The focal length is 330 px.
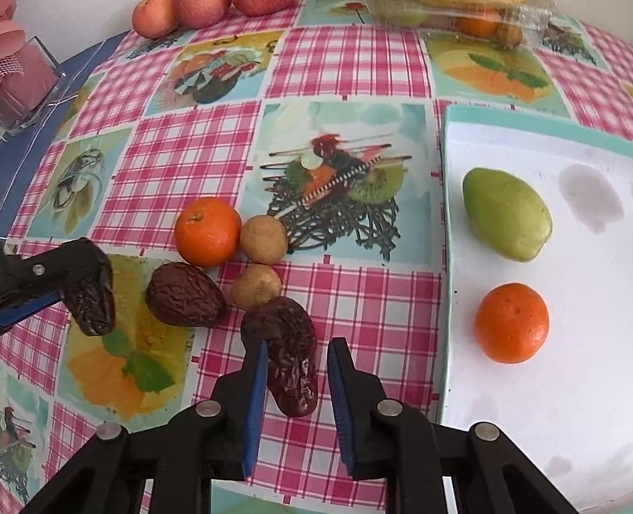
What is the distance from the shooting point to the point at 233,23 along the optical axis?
0.294 m

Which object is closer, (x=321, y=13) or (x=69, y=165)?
(x=69, y=165)

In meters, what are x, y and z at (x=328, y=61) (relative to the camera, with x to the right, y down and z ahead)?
(0.012, -0.155, 0.224)

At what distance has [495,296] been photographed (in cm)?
12.4

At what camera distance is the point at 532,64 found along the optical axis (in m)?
0.201

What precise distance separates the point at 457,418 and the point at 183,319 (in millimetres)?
142

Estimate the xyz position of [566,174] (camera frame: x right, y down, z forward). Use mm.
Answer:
(164, -54, 160)

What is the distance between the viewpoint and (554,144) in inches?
6.26

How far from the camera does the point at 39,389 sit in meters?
0.167

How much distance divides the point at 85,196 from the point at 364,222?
23.2cm

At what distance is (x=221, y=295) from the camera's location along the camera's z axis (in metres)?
0.162

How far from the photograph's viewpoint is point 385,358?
0.485 feet

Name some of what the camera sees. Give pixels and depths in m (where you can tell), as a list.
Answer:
- checked tablecloth (184, 150): 0.219 m
- white tray (575, 430)

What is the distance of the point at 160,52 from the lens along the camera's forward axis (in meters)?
0.289

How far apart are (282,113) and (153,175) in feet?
0.347

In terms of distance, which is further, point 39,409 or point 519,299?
point 39,409

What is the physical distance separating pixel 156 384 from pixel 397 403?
0.142 meters

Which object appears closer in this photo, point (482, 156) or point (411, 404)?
point (411, 404)
